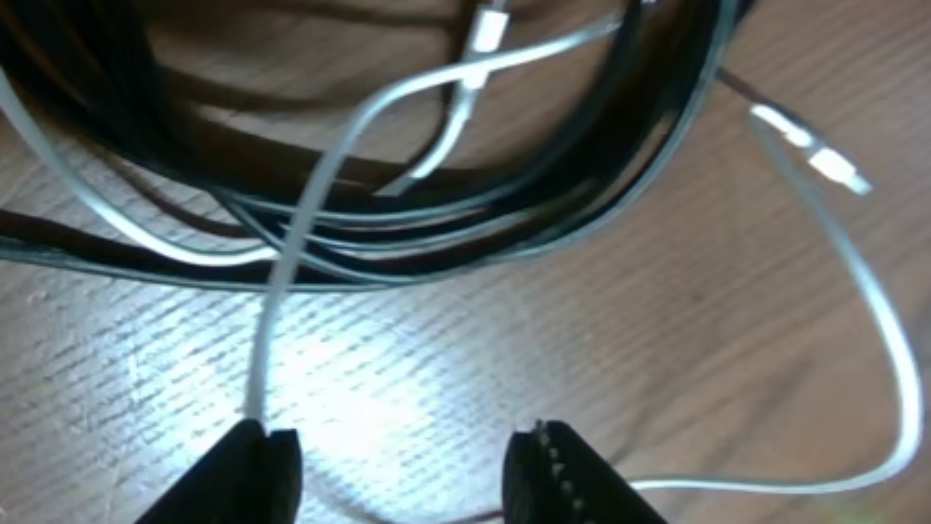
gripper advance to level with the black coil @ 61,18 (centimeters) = 5.6
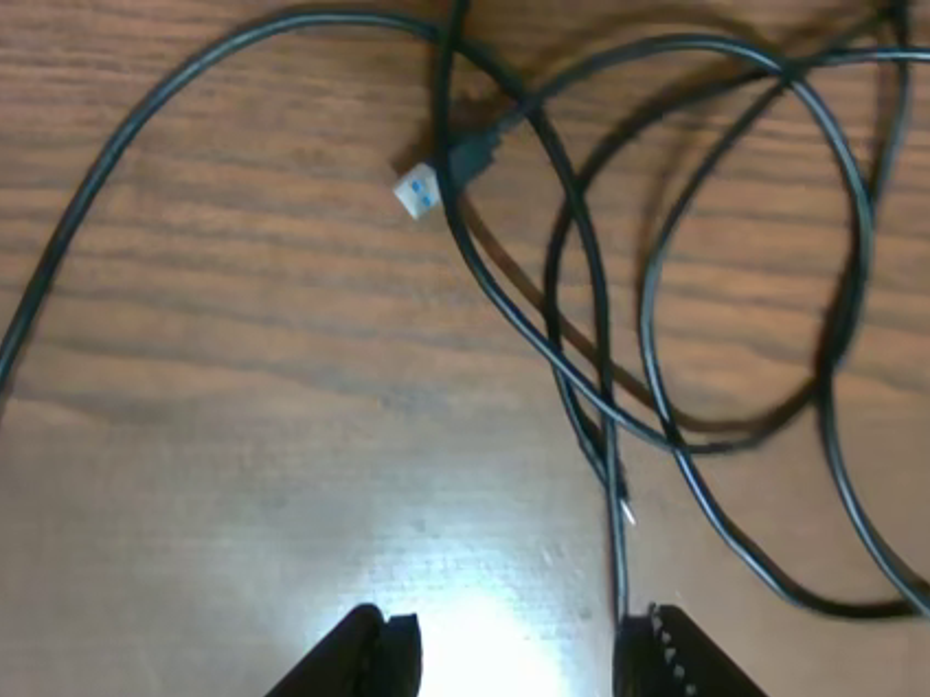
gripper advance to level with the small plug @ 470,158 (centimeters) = 14.8
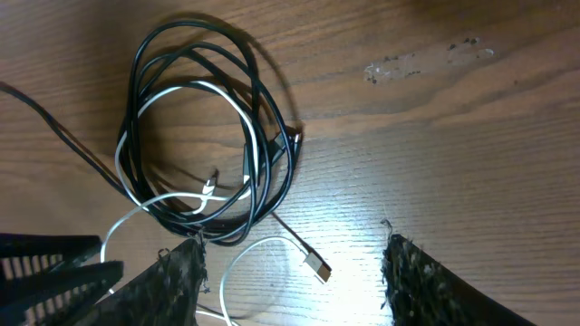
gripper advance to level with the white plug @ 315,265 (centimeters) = 12.7
